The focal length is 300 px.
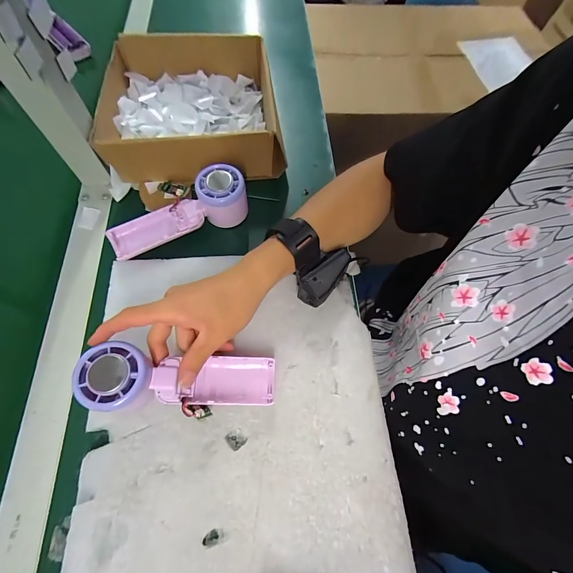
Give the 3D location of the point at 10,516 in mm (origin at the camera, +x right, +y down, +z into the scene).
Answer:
(-233, 194, 256)

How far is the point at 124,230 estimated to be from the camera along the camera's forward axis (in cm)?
35.3

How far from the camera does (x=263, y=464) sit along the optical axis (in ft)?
0.91

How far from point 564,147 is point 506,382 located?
0.501 ft

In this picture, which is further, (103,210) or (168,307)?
(103,210)

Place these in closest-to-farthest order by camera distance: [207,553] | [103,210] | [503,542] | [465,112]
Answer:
[503,542] → [207,553] → [465,112] → [103,210]

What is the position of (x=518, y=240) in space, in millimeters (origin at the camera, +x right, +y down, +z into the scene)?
(159, -32, 208)

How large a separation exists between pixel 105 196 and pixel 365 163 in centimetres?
33.3

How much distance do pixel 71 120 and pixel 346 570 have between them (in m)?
0.50

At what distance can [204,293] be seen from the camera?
26.9 centimetres

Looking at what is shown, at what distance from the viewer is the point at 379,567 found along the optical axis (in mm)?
250

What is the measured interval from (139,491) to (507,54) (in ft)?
3.30

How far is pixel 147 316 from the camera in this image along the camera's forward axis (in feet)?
0.84

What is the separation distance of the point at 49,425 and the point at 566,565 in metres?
0.40

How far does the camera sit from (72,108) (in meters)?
0.33

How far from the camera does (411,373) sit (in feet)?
0.90

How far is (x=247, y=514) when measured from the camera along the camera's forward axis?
0.26m

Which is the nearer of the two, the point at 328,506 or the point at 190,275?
the point at 328,506

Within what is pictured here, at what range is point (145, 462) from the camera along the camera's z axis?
0.890 feet

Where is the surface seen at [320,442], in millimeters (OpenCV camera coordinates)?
(32, 146, 285)

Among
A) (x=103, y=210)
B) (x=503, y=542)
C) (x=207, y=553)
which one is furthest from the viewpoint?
(x=103, y=210)

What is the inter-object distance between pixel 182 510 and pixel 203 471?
32 millimetres
